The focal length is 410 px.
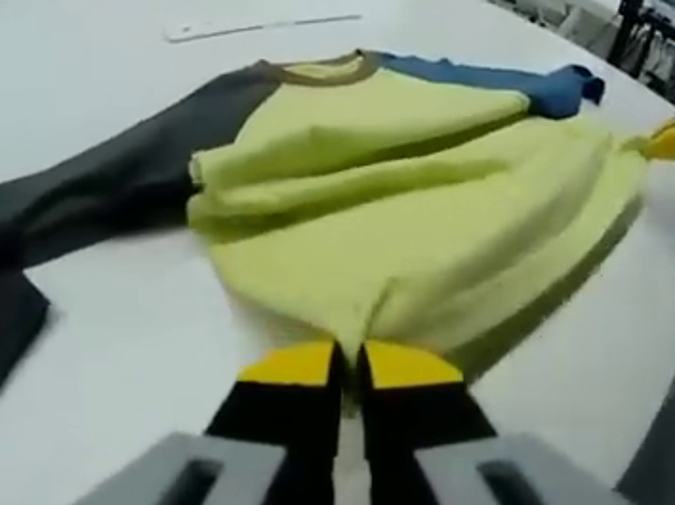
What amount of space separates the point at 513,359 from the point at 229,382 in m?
0.144

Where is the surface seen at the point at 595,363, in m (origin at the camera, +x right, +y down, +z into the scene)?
(0.149, 0.073, 0.196)

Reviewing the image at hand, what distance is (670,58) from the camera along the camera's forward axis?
129.5 cm

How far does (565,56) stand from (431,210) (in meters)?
0.566

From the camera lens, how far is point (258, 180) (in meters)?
0.233

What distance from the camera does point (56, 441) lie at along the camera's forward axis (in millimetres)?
138

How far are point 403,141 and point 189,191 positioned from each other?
15.9cm

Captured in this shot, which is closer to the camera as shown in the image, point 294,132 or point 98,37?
point 294,132

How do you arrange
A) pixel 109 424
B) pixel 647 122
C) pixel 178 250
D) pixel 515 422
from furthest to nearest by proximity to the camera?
pixel 647 122
pixel 178 250
pixel 515 422
pixel 109 424

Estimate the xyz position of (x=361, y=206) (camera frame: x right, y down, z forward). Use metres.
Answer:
(0.015, -0.029, 0.256)

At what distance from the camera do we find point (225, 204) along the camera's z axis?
22.2 centimetres

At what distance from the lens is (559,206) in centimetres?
25.5

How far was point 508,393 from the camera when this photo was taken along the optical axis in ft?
0.605

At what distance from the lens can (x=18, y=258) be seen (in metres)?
0.186

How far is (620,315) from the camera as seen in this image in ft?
0.719

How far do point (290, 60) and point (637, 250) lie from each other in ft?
1.295

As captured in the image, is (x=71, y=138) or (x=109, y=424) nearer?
(x=109, y=424)

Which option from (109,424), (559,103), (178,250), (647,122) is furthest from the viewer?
(647,122)

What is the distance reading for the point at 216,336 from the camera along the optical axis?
0.626ft

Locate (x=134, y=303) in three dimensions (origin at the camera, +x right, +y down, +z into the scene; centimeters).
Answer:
(-10.7, 3.1, 19.4)

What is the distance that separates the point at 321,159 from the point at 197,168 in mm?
81

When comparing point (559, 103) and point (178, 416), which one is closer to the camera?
point (178, 416)

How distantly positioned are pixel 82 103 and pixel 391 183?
0.966 ft
